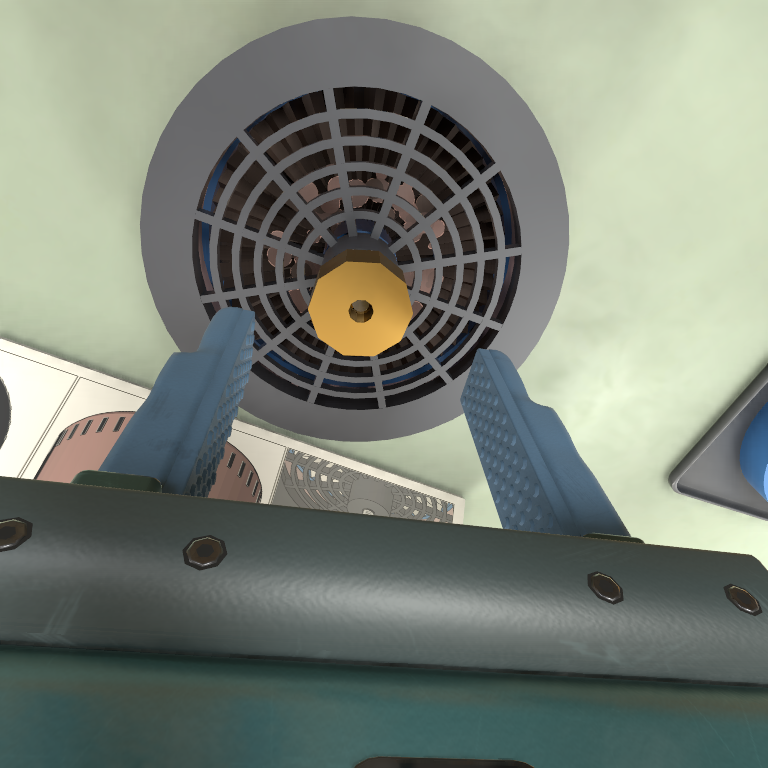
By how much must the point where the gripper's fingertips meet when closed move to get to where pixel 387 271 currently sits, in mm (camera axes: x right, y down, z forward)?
(7, -29, 11)

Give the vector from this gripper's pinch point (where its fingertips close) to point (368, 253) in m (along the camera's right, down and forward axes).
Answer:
(0.001, -0.037, 0.018)

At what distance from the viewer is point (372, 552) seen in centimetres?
6.2

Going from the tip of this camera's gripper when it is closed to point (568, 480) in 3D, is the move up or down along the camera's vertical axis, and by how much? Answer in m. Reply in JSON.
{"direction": "down", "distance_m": 0.028}

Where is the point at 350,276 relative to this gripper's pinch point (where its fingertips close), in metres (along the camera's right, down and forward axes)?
(-0.005, -0.027, 0.011)

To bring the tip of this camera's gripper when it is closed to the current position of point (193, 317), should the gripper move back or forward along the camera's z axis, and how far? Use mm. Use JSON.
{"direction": "forward", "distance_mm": 55}

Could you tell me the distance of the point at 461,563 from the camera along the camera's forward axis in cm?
6.3

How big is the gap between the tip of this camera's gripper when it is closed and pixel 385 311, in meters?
0.026

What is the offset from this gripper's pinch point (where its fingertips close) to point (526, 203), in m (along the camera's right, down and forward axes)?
(0.061, -0.061, 0.038)

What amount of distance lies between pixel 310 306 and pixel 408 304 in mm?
33

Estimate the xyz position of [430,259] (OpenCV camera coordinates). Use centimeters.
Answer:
(1.9, -5.1, 20.1)

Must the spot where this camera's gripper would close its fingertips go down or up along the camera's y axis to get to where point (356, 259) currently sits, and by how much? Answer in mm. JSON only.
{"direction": "up", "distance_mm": 33}

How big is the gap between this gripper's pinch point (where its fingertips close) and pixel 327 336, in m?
0.027

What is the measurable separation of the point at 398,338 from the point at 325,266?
0.035m

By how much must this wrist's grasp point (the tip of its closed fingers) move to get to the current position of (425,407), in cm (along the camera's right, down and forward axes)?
(2.6, 1.9, 8.5)

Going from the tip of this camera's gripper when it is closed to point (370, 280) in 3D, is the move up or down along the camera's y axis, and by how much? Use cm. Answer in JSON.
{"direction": "up", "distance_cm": 2.6}

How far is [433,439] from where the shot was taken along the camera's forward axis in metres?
0.357

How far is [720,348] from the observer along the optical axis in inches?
12.99

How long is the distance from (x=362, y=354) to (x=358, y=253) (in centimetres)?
3.5

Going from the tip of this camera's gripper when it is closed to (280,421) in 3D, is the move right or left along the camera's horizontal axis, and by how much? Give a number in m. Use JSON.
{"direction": "left", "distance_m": 0.043}
